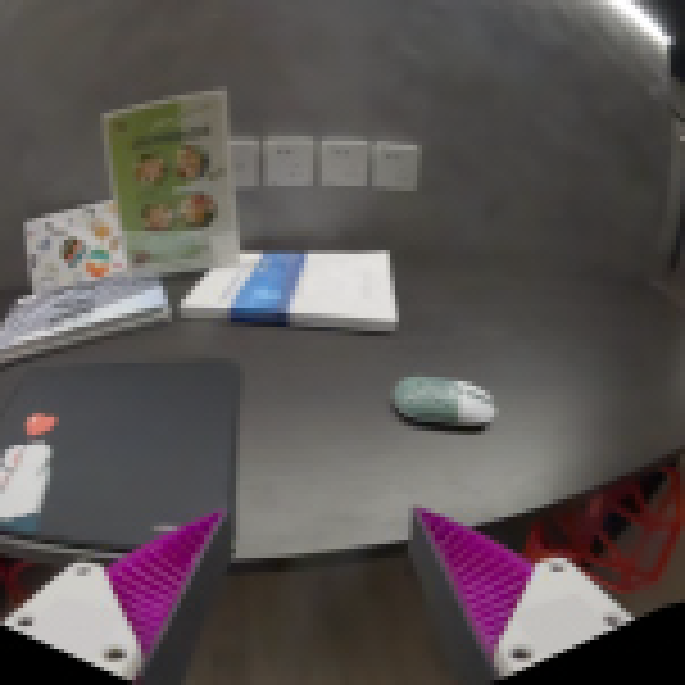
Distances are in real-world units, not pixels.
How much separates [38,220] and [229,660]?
122.1 cm

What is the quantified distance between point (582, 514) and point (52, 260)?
111.4cm

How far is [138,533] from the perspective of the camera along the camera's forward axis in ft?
0.803

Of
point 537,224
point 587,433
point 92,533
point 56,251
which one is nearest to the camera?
point 92,533

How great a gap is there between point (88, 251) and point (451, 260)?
736 mm

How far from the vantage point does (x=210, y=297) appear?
1.796 ft

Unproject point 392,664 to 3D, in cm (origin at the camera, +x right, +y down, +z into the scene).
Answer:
(17.0, 94.1, 87.0)

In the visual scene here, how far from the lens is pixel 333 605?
1044mm

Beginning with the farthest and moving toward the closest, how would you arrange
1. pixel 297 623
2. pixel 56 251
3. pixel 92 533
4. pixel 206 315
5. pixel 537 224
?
pixel 297 623 → pixel 537 224 → pixel 56 251 → pixel 206 315 → pixel 92 533

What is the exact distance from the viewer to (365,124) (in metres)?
0.658

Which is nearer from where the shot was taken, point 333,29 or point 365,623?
point 333,29

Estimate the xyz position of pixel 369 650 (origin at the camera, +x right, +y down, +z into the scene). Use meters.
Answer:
(0.101, 0.910, 0.911)

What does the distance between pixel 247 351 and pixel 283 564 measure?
28.0 cm

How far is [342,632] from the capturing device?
0.961m

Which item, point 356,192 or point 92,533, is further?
point 356,192

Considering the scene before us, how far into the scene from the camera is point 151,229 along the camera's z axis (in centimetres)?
60.3

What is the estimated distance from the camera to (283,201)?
70.2 centimetres

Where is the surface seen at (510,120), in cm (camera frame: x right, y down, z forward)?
(36.6, -47.6, 69.3)

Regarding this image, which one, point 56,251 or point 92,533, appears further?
point 56,251

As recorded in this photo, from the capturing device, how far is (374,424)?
15.09 inches

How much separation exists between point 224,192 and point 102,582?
0.625 meters

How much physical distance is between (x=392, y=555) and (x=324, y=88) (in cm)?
70.8

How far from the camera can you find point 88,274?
24.57 inches
